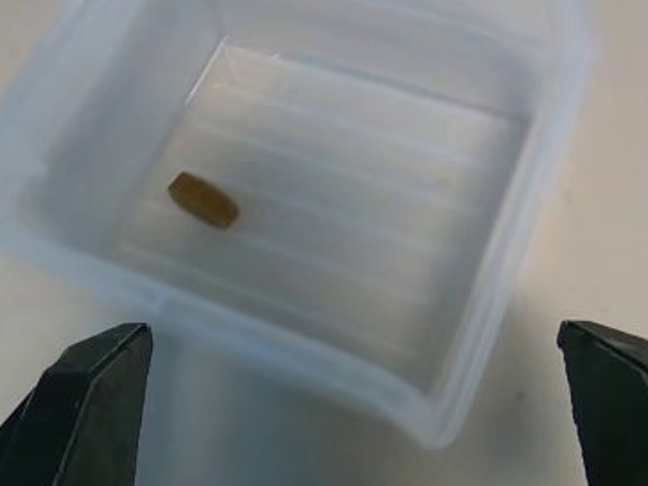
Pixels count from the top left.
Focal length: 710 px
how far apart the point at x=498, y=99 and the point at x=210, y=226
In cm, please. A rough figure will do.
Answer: About 9 cm
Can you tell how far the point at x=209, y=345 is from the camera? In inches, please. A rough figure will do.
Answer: About 7 in
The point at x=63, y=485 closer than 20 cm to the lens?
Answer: Yes
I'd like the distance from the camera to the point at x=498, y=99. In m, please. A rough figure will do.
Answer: About 0.20 m
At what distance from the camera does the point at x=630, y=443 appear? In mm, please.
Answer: About 97 mm
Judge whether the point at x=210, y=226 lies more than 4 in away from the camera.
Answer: Yes
